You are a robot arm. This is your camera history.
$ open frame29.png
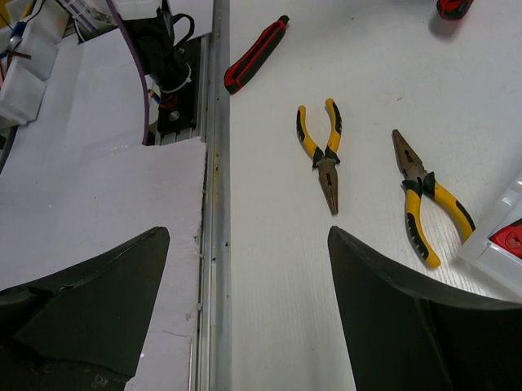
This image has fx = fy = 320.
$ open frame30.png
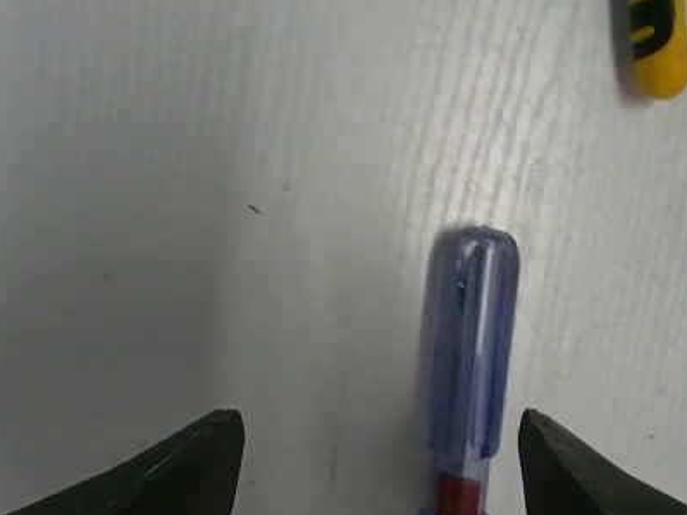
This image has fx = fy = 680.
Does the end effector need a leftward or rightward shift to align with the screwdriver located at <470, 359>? Right
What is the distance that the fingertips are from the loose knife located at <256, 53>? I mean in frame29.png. About 435 millimetres
